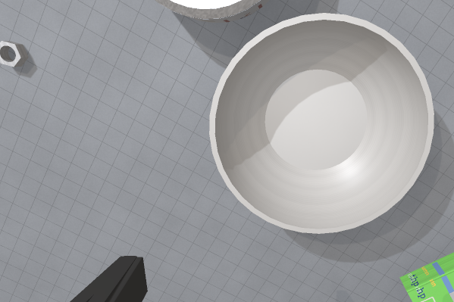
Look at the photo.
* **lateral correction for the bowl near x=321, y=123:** Right
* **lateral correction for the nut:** Left
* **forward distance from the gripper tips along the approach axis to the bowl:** 138 millimeters
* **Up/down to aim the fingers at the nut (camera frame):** Up
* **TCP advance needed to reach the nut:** 140 millimeters
